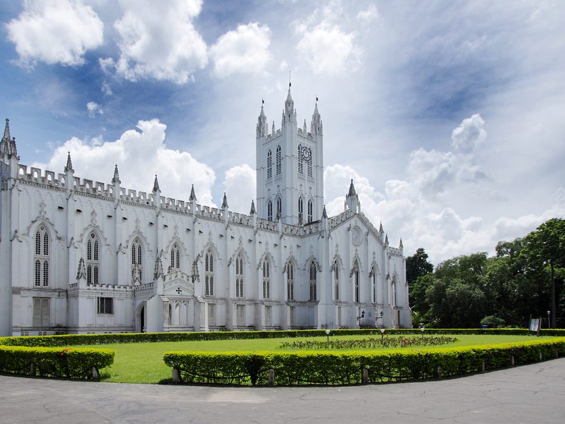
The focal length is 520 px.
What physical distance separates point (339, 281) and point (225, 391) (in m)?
47.0

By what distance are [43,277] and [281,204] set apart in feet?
123

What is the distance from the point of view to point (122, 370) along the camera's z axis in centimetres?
1811

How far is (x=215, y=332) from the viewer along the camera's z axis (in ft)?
131

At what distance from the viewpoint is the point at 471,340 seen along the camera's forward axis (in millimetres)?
37541

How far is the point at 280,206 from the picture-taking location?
71887mm

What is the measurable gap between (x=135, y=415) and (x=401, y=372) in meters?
8.75

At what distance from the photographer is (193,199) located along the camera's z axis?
1982 inches

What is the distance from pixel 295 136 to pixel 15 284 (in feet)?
144

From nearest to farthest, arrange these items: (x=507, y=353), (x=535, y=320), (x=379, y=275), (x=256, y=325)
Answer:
(x=507, y=353), (x=535, y=320), (x=256, y=325), (x=379, y=275)

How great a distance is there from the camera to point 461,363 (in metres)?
17.9

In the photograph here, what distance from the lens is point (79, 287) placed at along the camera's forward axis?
3860 centimetres

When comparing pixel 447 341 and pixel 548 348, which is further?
pixel 447 341

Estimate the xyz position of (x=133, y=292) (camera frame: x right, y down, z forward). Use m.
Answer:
(-12.27, 6.60, 42.29)

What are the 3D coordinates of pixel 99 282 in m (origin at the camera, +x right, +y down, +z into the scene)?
(-14.94, 5.79, 41.98)

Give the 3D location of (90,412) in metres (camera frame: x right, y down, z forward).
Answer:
(-4.26, 4.44, 11.37)

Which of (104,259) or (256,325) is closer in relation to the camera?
(104,259)

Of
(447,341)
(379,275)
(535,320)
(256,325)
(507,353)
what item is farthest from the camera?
(379,275)

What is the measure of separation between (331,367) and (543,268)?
52184 millimetres

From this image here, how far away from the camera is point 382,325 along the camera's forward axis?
209ft

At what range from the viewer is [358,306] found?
61410 mm

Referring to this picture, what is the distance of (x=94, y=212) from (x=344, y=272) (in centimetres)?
3025

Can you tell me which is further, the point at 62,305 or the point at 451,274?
the point at 451,274
